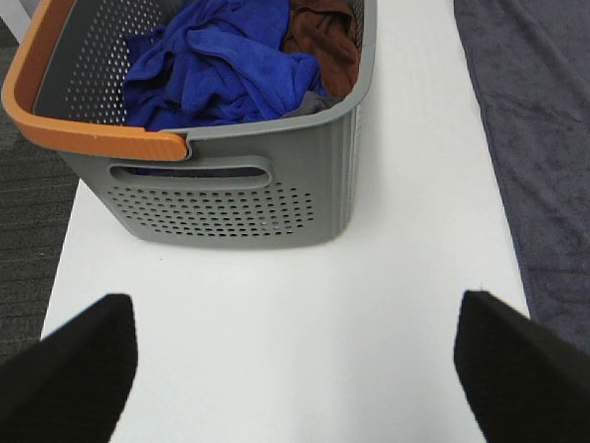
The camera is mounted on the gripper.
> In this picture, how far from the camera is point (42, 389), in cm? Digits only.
8.0
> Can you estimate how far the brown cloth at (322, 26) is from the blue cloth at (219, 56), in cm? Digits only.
15.0
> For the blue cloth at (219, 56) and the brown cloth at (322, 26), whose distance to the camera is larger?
brown cloth
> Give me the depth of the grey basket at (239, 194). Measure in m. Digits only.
0.385
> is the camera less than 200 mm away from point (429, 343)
No.
